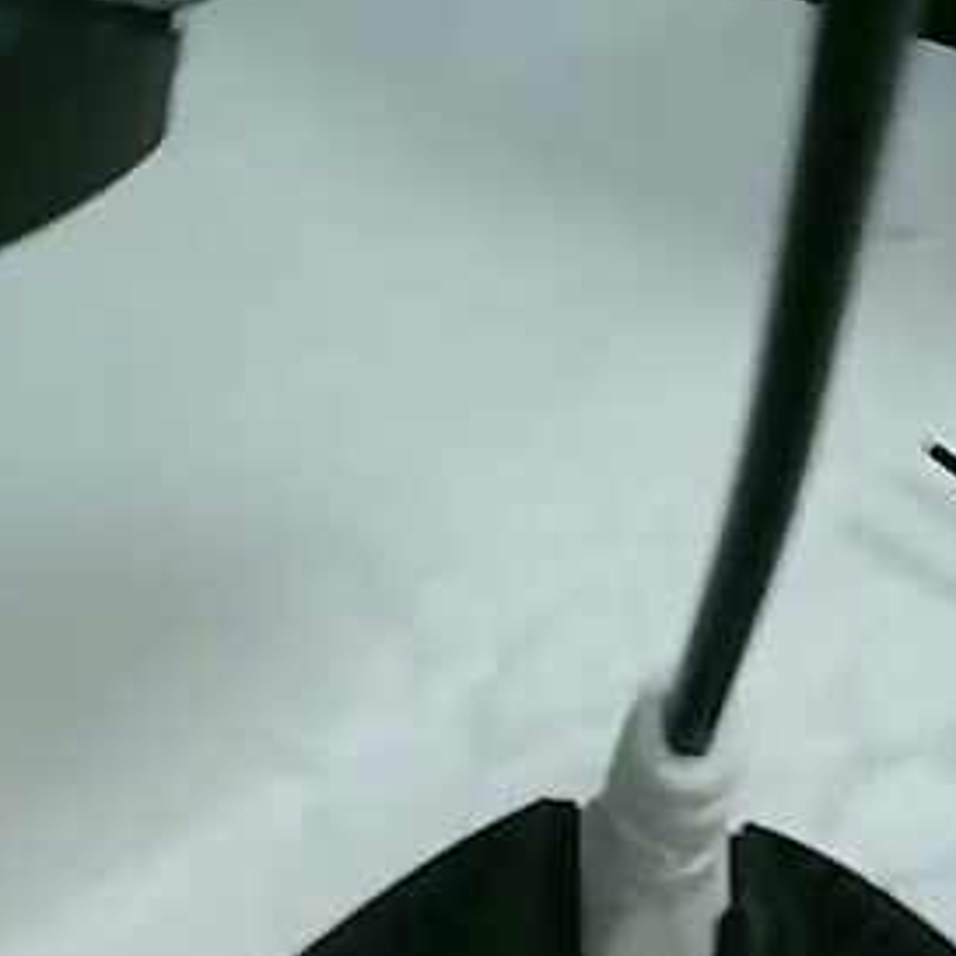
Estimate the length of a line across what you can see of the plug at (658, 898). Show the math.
True size ≈ 1.2 cm
Edge pixels: (582, 895), (729, 901)
Size in the image = √((729 − 582)² + (901 − 895)²) = 147 px
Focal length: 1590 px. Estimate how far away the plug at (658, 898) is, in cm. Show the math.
Distance from the camera = focal length × true size / size in the image = 1590 × 1.2 / 147 = 13.0 cm
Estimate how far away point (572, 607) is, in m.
0.372
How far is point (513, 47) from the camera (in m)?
0.608
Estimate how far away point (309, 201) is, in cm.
53.2
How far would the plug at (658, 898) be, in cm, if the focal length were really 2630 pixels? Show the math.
Distance from the camera = focal length × true size / size in the image = 2630 × 1.2 / 147 = 21.5 cm
